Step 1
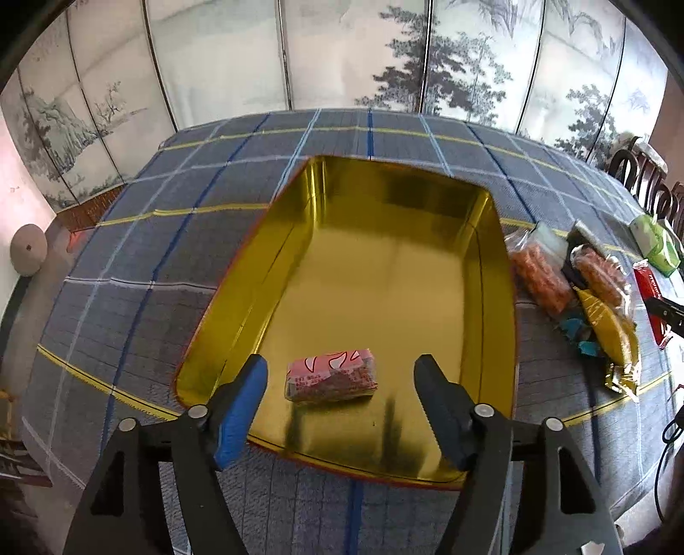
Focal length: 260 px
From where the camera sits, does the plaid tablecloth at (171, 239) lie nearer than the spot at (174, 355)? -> Nope.
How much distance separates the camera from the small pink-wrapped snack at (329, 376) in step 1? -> It's 13.3 cm away.
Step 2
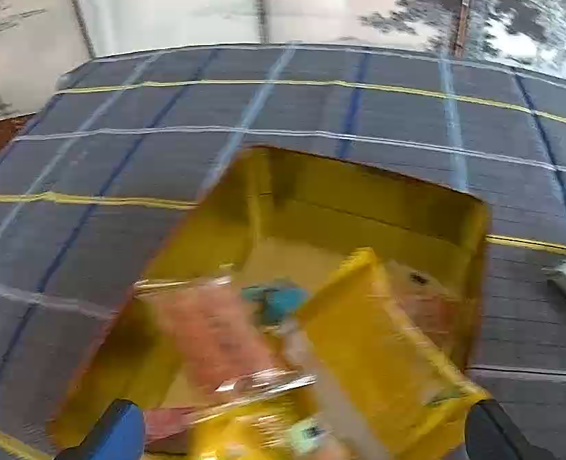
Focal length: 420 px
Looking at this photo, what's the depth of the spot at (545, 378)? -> That's 20.7 cm.
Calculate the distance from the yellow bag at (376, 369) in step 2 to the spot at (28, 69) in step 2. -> ~142.0 cm
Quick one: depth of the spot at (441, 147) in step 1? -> The depth is 34.8 cm.
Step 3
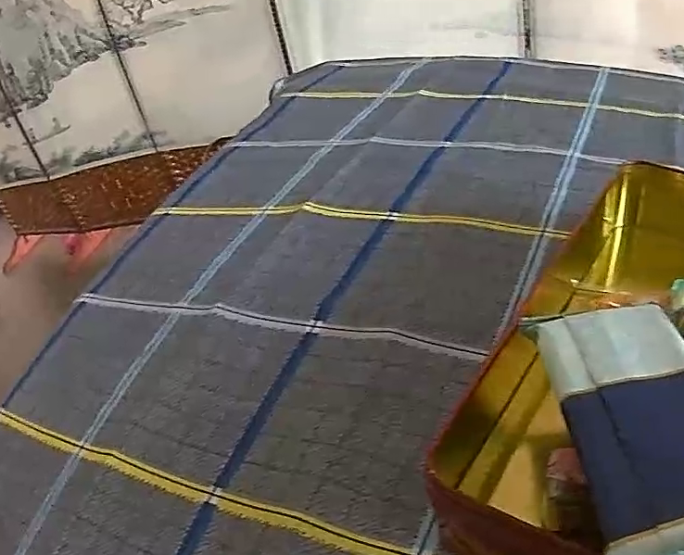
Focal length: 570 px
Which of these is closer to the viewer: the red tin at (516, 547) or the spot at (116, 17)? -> The red tin at (516, 547) is the nearer one.
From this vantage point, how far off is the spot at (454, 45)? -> 107.5 cm.
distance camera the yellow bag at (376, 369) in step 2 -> It's 16.8 cm away.
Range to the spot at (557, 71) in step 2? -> Estimated at 88.6 cm.
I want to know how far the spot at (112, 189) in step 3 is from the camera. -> Roughly 169.5 cm from the viewpoint.
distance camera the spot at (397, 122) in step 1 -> Around 40.5 cm.
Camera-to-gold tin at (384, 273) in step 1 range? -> About 21.2 cm.
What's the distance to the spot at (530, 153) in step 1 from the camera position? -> It's 37.9 cm away.
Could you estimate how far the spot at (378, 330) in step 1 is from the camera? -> I'd estimate 18.4 cm.
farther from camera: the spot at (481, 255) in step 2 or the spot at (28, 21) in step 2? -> It would be the spot at (28, 21) in step 2.
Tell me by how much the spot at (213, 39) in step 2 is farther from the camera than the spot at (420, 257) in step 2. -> By about 76.0 cm.
